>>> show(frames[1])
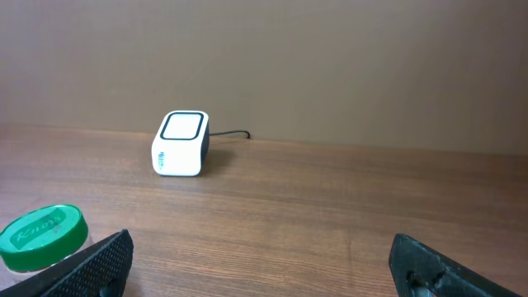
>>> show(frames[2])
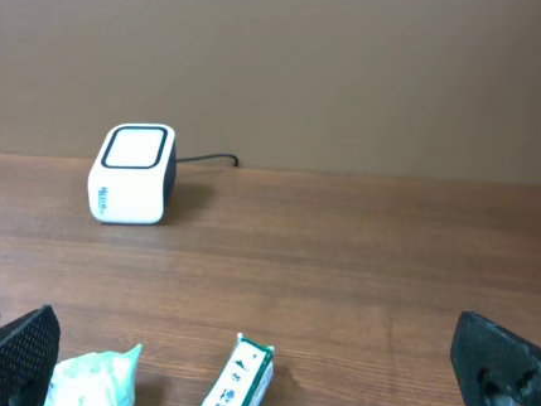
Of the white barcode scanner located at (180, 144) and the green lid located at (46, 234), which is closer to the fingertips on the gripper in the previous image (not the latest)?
The green lid.

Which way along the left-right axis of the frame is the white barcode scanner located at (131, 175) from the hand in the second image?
Left.

